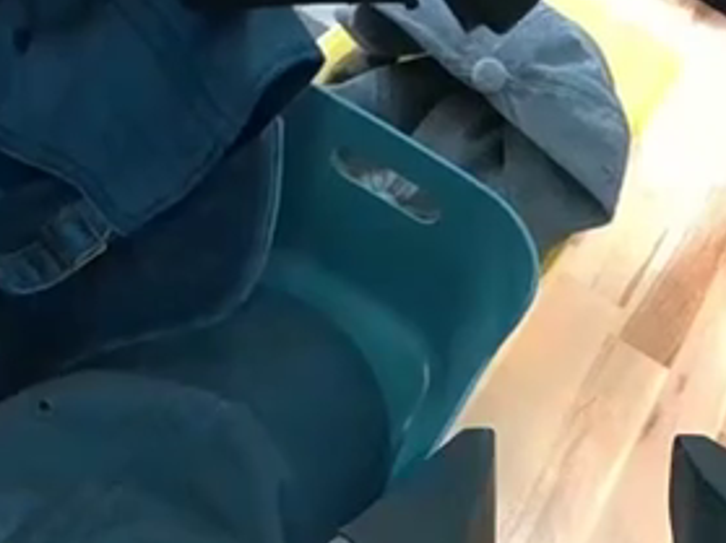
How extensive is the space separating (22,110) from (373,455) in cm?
21.5

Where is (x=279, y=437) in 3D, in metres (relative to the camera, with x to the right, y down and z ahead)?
(-0.035, 0.074, 0.382)

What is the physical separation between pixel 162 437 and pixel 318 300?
0.166m

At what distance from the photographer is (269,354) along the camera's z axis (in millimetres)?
422

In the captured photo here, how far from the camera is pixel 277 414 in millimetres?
392

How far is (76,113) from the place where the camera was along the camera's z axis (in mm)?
324

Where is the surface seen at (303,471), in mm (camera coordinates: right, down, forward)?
(-25, 89, 379)

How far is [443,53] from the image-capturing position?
1.402 ft

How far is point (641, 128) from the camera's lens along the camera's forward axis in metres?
0.611

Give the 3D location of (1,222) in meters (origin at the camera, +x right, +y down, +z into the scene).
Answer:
(-0.125, -0.017, 0.328)

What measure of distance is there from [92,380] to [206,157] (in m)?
0.093

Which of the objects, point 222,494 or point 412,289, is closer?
point 222,494

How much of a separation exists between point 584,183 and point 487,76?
73 mm

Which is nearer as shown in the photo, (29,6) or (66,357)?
(29,6)

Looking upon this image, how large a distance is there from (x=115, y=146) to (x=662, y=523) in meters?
0.332

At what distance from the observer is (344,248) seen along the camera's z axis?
47.0cm

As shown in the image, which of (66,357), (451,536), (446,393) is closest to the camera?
(451,536)

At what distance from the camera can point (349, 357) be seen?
44.5cm

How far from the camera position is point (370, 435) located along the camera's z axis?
42.5 centimetres

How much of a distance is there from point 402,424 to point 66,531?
198mm

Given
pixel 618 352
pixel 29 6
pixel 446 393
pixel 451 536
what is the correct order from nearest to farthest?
pixel 451 536, pixel 29 6, pixel 446 393, pixel 618 352

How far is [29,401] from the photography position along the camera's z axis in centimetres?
31.5

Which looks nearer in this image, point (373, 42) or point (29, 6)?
point (29, 6)
